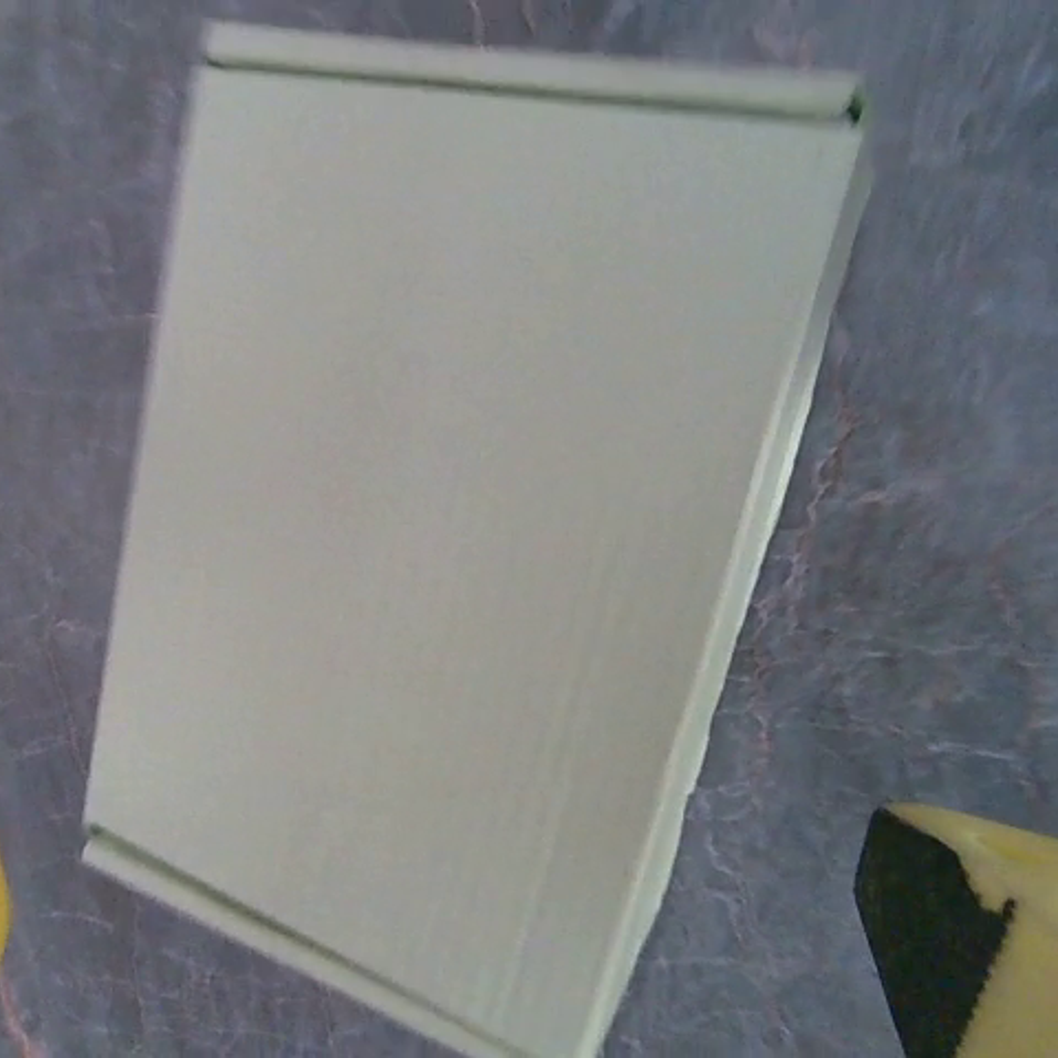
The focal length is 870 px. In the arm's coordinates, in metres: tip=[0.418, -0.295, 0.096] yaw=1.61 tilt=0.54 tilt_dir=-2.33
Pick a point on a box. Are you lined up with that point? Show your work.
Box: pixel (499, 303)
Where the gripper would land: (526, 749)
Error right in the picture ≈ -0.002 m
Error up in the picture ≈ 0.064 m
Picture right, in the arm's axes = (cos(yaw), sin(yaw)) = (cos(1.61), sin(1.61)) = (-0.039, 0.999)
Picture up, in the arm's axes = (-sin(yaw), cos(yaw)) = (-0.999, -0.039)
Move = error right · picture right + error up · picture up = -0.002 · (-0.039, 0.999) + 0.064 · (-0.999, -0.039) = (-0.064, -0.004) m
New position = tip + move = (0.418, -0.295) + (-0.064, -0.004) = (0.354, -0.299) m
Distance to move = √((-0.064)² + (-0.004)²) = 0.064 m
Lined up (within 0.02 m)? 0.064 ≥ 0.02, so no
